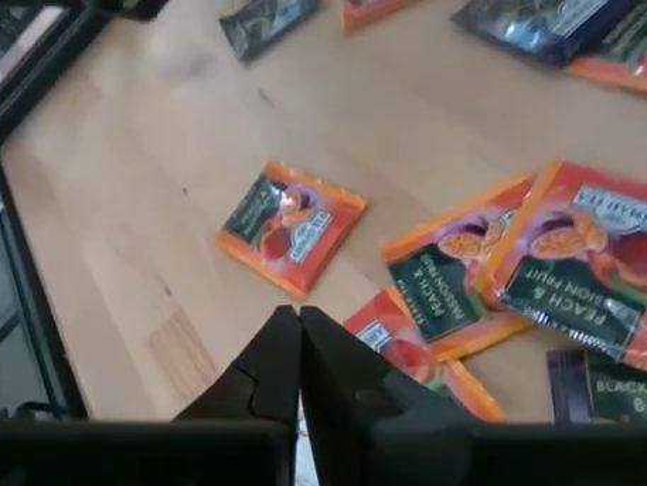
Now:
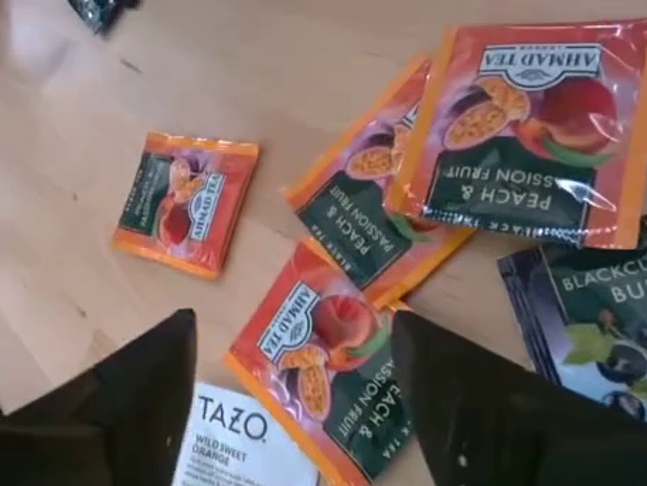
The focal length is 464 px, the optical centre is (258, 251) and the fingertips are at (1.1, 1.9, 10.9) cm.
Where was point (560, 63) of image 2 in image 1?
[638, 217]
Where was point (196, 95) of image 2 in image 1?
[319, 141]
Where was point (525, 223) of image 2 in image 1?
[580, 330]
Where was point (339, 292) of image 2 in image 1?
[408, 339]
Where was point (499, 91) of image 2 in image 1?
[584, 223]
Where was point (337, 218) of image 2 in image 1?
[421, 280]
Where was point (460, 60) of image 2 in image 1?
[558, 189]
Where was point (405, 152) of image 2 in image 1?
[495, 246]
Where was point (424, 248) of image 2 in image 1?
[488, 324]
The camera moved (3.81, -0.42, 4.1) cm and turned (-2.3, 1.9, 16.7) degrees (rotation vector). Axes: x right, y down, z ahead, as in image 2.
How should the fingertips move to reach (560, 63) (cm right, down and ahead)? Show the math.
Match in image 1: (638, 217)
Lens distortion: small
With the camera's turn undone = (638, 217) rotated by (2.3, -1.9, -16.7) degrees = (588, 96)
Shift in y = 96 - 63 = 33 px
Pixels from centre = 96 - 251 = -155 px
Depth = (focal length × move down - pixels from centre × move ahead) / shift = (464 × (-0.42) - (-155) × 4.1) / 33 = (-194.88 - (-635.5)) / 33 = 440.62 / 33 = 13.4 cm
Right of the camera = (x - centre x) × depth / focal length = (560 - 258) × 13.4 / 464 = 8.7 cm
Down from the camera = (y - centre y) × depth / focal length = (63 - 251) × 13.4 / 464 = -5.4 cm
Offset = (right, down, depth) - fingertips = (8.7, -5.4, 13.4) - (1.1, 1.9, 10.9) = (7.6, -7.3, 2.5) cm
Would the fingertips close on that exact spot? no
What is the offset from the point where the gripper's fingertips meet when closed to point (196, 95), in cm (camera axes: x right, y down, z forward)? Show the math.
Match in image 1: (319, 141)
Lens distortion: small
With the camera's turn undone = (319, 141) rotated by (2.3, -1.9, -16.7) degrees = (267, 111)
Shift in x = 267 - 196 = 71 px
Pixels from centre = 267 - 258 = 9 px
Depth = (focal length × move right - pixels from centre × move ahead) / shift = (464 × 3.81 - 9 × 4.1) / 71 = (1767.84 - 36.9) / 71 = 1730.94 / 71 = 24.4 cm
Right of the camera = (x - centre x) × depth / focal length = (196 - 258) × 24.4 / 464 = -3.3 cm
Down from the camera = (y - centre y) × depth / focal length = (95 - 251) × 24.4 / 464 = -8.2 cm
Offset = (right, down, depth) - fingertips = (-3.3, -8.2, 24.4) - (1.1, 1.9, 10.9) = (-4.4, -10.1, 13.5) cm
Would the fingertips close on that exact spot? no
